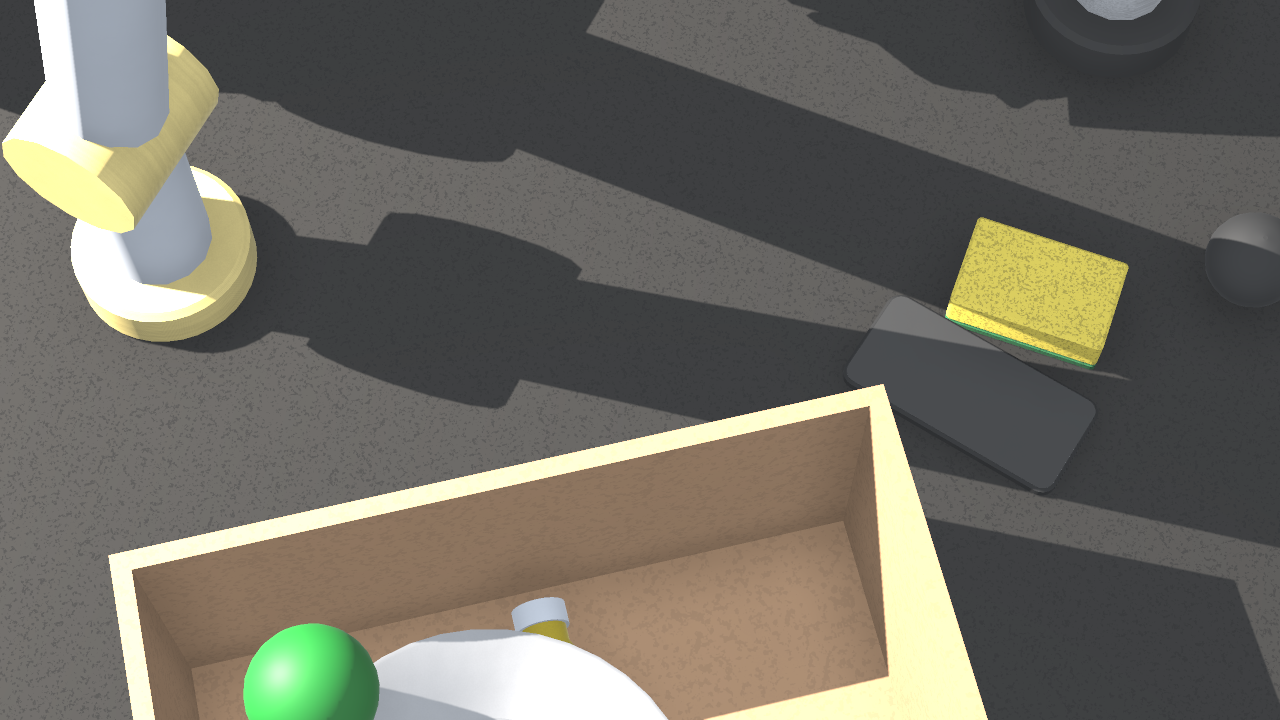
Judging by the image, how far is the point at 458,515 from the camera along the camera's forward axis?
3.846 feet

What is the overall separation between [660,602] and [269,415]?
25.9cm

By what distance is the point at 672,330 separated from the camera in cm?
137.6

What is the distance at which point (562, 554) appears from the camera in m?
1.262

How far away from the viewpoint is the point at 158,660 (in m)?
1.159

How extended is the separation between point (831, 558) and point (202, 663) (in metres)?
0.361

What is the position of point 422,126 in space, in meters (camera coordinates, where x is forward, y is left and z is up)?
(1.435, 0.136, 0.146)

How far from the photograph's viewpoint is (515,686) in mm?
1204

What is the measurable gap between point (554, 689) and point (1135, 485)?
372 mm

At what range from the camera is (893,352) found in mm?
1361

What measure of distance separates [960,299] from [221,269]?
1.434 ft

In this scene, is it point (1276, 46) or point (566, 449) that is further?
point (1276, 46)

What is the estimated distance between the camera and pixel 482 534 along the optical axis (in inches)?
47.43

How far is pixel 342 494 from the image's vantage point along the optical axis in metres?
1.332

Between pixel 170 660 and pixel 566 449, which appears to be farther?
pixel 566 449

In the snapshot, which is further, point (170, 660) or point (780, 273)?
point (780, 273)

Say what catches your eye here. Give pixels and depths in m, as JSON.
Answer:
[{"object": "sponge", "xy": [1036, 293], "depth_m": 1.353}]

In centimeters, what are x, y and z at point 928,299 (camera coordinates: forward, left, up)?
(138.5, -17.5, 3.7)
